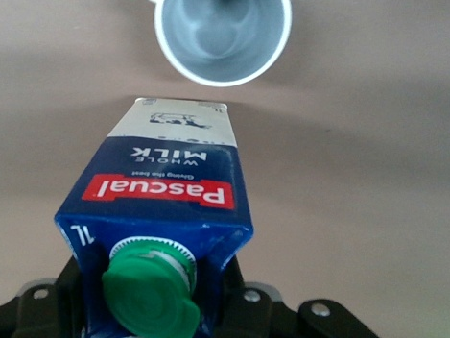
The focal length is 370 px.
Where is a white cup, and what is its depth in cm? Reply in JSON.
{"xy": [222, 5], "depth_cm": 31.3}
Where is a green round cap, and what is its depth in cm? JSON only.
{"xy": [150, 278], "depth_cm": 11.5}
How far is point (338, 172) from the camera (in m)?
0.356
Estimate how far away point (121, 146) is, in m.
0.182
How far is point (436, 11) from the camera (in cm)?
30.6
